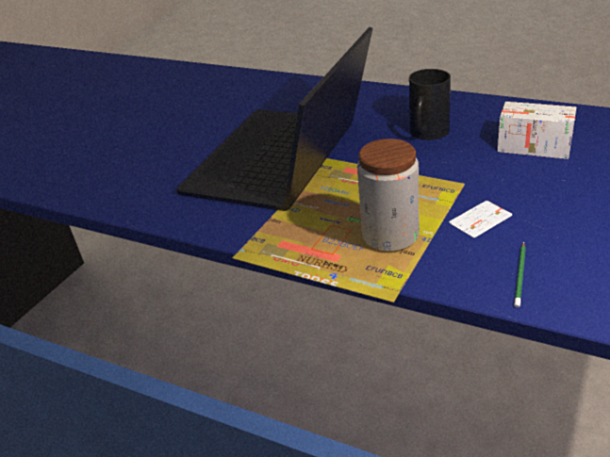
Query: What's the length of the vector from the pencil at 519,276 to the mug at 429,104, in cm? A rough figure will do.
Result: 42 centimeters
Query: what's the real distance the card at 480,219 to the laptop at 270,138
Give it in cm. A rough figure will do.
Result: 46 centimeters
Query: The mug at 429,104 — depth, in cm? A rough figure will do.
Result: 117 centimeters
Query: Depth estimate for the pencil at 519,276, please. Give it in cm. A rough figure will do.
Result: 87 centimeters
Query: depth of the laptop at 270,138
Give it in cm. A rough figure will do.
Result: 126 centimeters
Query: How far away does the card at 480,219 sit from the point where this was shot, in cm? A rough figure will do.
Result: 100 centimeters
Query: Distance of the spot at pixel 366,170 from the lens, in cm? A rough figure will do.
Result: 89 centimeters
